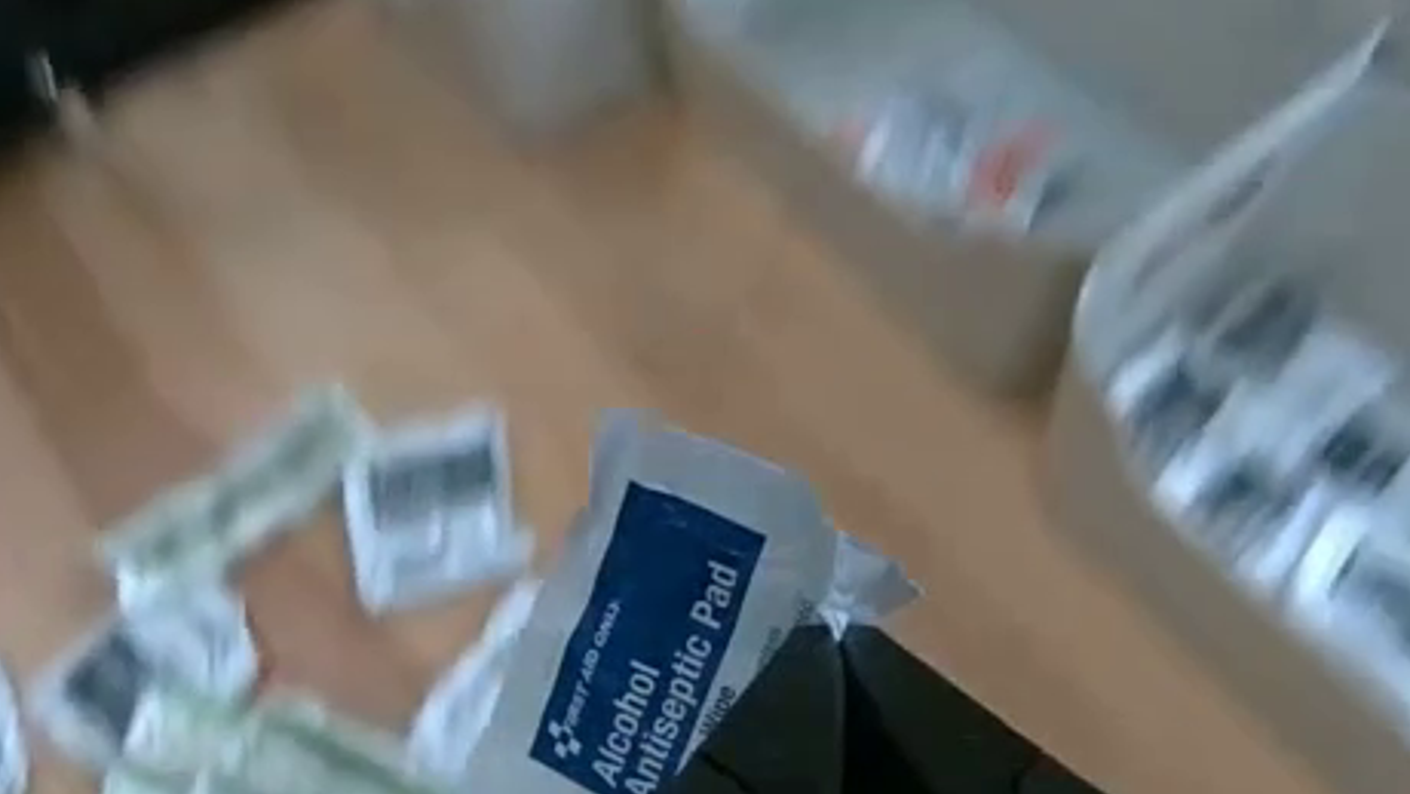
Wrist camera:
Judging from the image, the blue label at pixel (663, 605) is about 3.6 cm long.
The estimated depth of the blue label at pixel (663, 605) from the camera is 11.8 cm.
